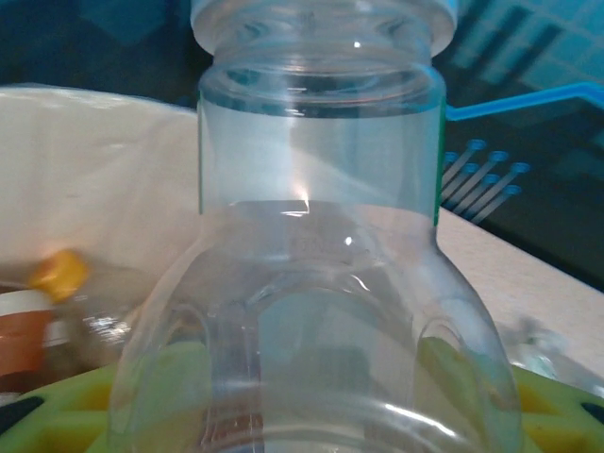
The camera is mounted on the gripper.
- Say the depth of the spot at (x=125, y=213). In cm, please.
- 22.3 cm
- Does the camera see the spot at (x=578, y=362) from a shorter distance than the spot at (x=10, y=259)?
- no
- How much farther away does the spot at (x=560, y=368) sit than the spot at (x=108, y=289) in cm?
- 26.3 cm
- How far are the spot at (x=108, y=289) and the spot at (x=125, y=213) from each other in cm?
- 6.8 cm
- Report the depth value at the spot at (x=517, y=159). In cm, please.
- 53.6 cm
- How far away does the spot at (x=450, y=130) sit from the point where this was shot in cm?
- 54.2 cm
